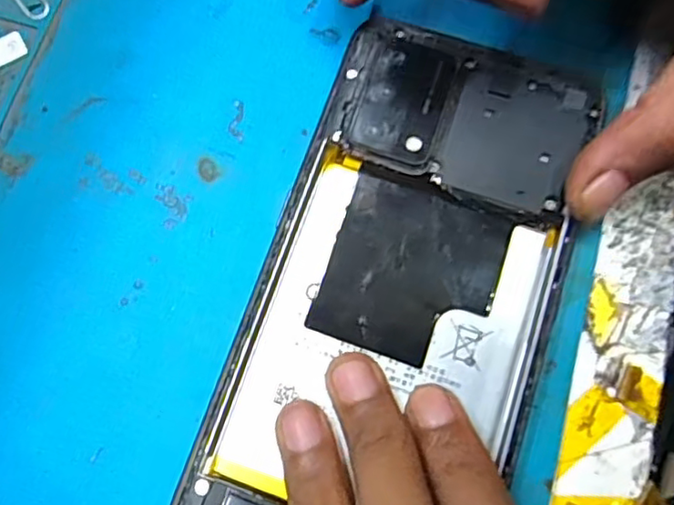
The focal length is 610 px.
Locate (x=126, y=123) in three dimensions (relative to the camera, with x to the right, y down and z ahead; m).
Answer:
(-0.061, -0.037, 0.169)

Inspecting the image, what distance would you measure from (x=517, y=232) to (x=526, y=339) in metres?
0.03

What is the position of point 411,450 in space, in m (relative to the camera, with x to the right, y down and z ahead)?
(0.015, 0.042, 0.129)

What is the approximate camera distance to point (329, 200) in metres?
0.16

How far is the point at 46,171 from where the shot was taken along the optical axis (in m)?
0.16

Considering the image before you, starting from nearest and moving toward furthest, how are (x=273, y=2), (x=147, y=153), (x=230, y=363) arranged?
(x=230, y=363), (x=147, y=153), (x=273, y=2)

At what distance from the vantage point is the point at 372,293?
0.15 metres

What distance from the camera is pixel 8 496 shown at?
0.440 ft

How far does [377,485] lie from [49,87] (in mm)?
139

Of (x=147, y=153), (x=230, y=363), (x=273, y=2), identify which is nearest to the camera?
(x=230, y=363)

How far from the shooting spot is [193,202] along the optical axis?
164 millimetres

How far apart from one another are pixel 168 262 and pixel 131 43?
6.9cm

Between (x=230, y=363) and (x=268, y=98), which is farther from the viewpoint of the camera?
(x=268, y=98)

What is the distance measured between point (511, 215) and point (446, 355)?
41mm

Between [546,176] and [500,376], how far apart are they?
5.5cm

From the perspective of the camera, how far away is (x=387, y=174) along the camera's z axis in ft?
0.54

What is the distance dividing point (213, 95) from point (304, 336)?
76 millimetres

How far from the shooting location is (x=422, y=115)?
0.555 feet

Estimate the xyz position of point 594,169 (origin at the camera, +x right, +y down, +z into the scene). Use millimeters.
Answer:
(61, -20, 160)

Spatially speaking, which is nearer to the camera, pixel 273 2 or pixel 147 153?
pixel 147 153

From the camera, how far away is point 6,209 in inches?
6.18

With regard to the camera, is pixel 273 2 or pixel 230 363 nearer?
pixel 230 363

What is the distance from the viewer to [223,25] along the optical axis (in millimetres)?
183
